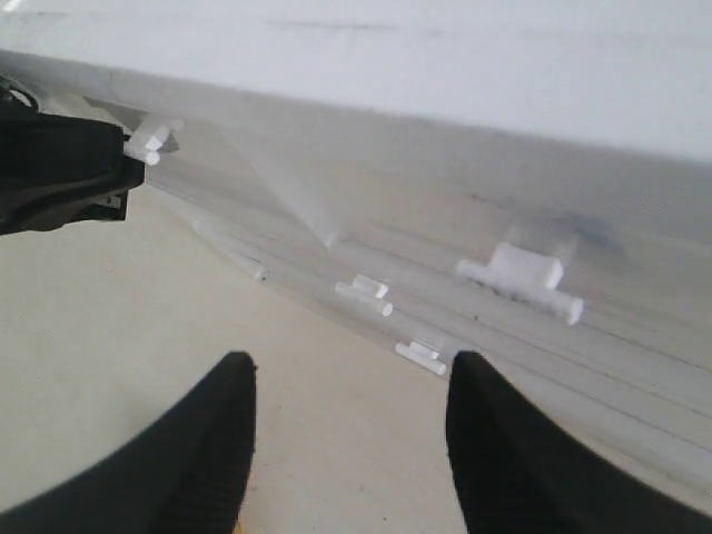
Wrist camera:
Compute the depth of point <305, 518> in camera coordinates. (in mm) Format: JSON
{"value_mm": 312}
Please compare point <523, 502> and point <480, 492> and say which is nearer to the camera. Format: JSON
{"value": "point <523, 502>"}
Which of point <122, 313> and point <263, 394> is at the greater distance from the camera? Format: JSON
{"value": "point <122, 313>"}
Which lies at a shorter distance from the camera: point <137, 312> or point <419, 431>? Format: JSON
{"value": "point <419, 431>"}
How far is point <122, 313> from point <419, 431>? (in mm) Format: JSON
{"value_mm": 294}
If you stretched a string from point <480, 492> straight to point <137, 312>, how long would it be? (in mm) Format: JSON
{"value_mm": 429}
